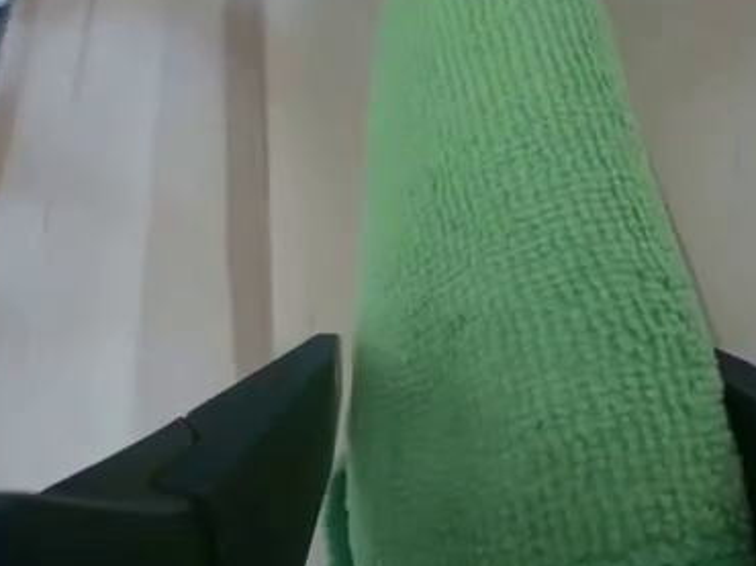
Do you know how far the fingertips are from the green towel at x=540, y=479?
2.9 centimetres
